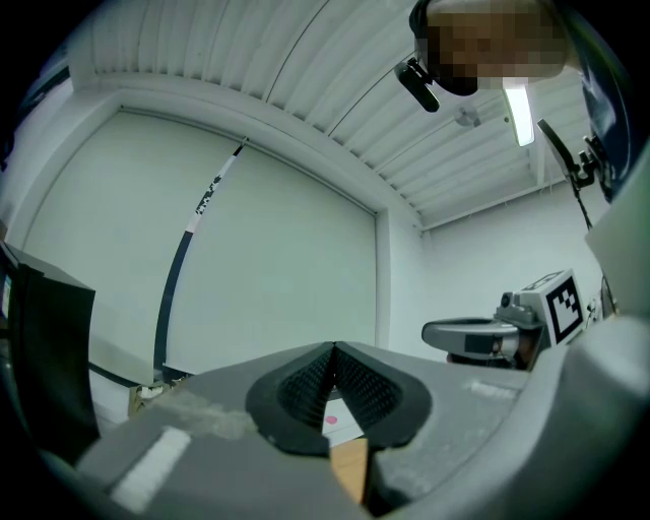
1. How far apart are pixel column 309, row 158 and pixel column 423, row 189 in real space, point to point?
5.1 ft
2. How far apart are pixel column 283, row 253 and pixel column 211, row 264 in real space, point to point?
1.7 ft
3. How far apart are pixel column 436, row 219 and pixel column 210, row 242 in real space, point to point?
9.2 ft
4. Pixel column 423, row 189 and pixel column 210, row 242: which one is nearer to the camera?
pixel column 210, row 242
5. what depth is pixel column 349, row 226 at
5.2 ft
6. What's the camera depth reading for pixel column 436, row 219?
6.8 ft
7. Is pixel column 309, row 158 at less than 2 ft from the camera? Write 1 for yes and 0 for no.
0
